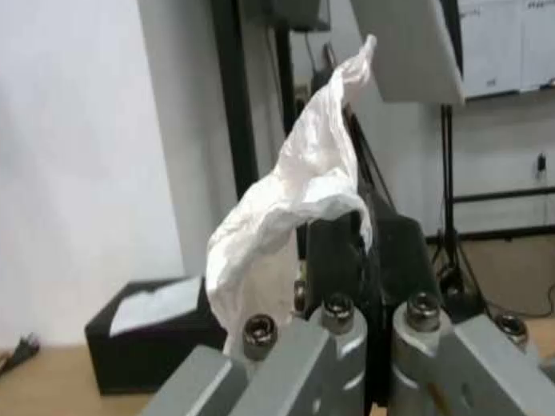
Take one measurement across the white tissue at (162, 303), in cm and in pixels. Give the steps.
Physical size ≈ 12.9 cm
Endpoints: (113, 317), (198, 293)
Size in pixels = sqrt((198 - 113)^2 + (317 - 293)^2) = 88 px
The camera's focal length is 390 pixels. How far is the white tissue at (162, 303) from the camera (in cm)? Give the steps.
Depth = focal length * physical size / size in pixels = 390 * 12.9 / 88 = 57.2 cm
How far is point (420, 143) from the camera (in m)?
2.743
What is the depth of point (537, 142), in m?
2.636
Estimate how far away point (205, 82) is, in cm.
76.6
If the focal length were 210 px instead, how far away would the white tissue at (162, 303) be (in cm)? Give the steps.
Depth = focal length * physical size / size in pixels = 210 * 12.9 / 88 = 30.8 cm
